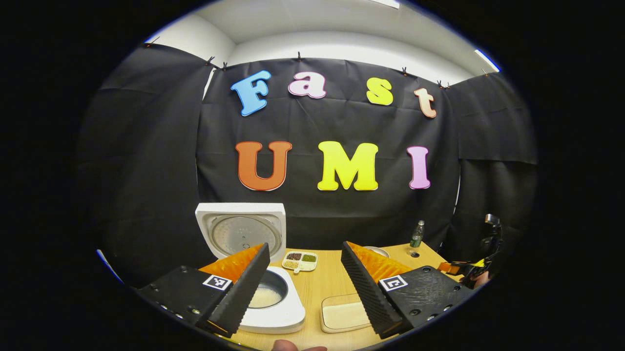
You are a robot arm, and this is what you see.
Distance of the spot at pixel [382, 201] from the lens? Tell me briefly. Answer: Roughly 31 in from the viewpoint.
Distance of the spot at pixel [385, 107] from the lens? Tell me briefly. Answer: Roughly 30 in from the viewpoint.
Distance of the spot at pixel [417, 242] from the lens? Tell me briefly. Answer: Roughly 21 in from the viewpoint.
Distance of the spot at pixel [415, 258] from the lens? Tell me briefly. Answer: Roughly 21 in from the viewpoint.
